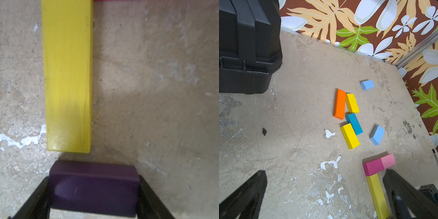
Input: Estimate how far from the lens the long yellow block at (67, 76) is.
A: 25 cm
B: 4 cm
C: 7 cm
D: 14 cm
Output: C
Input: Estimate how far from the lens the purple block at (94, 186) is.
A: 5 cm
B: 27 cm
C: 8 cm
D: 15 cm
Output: C
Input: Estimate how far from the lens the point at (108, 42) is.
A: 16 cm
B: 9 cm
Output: B
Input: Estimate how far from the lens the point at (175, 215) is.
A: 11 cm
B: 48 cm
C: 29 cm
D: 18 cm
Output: A
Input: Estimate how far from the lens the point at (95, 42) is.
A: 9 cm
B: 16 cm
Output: A
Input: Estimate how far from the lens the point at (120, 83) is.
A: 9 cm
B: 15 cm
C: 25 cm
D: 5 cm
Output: A
